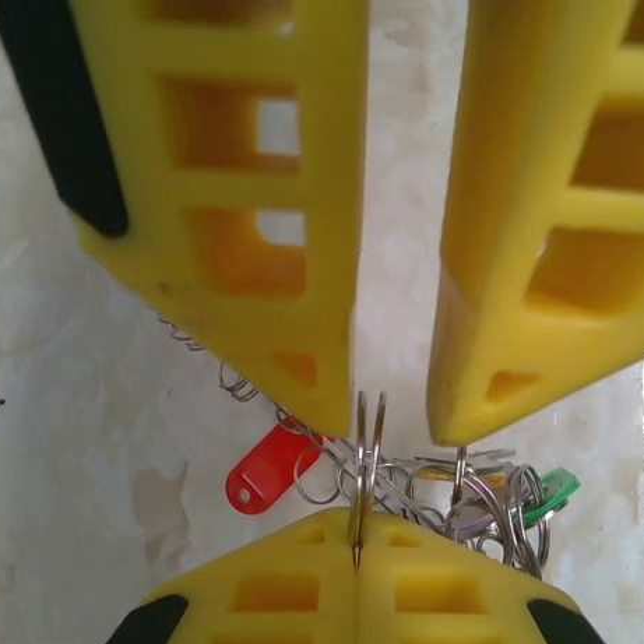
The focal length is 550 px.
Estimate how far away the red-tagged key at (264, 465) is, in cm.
22.2
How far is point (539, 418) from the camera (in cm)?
21.4
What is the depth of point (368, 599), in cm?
6.3
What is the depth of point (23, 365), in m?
0.256
